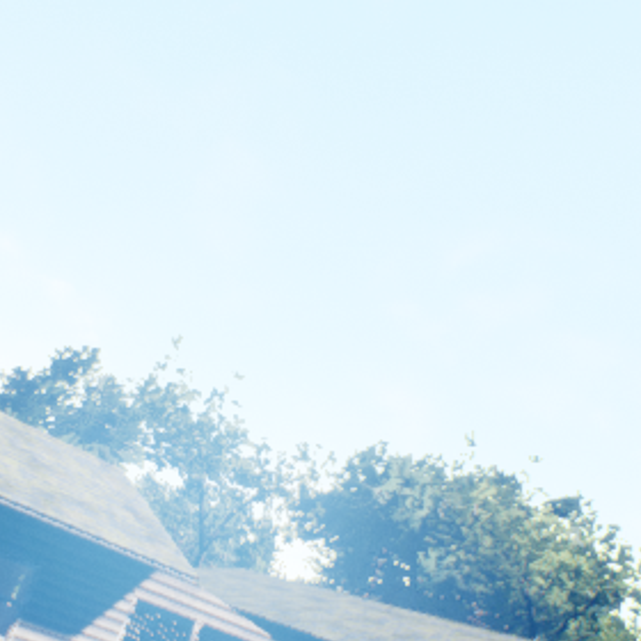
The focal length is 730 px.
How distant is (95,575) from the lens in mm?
13892

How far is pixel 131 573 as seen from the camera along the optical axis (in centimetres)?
1438

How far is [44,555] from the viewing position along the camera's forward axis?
1335 cm

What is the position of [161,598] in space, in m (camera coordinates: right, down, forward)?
(-3.41, 6.00, 14.68)

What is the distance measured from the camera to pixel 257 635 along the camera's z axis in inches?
627

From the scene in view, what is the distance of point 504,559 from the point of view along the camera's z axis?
7194cm

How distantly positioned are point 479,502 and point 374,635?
191ft

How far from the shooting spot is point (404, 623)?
2353 cm

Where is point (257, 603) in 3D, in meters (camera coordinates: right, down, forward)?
(-2.27, 10.21, 24.95)

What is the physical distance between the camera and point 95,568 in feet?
45.7

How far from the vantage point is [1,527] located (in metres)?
13.0

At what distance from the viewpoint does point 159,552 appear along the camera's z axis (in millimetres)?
14000

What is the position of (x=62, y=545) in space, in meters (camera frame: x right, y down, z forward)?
(-5.17, 4.54, 13.61)
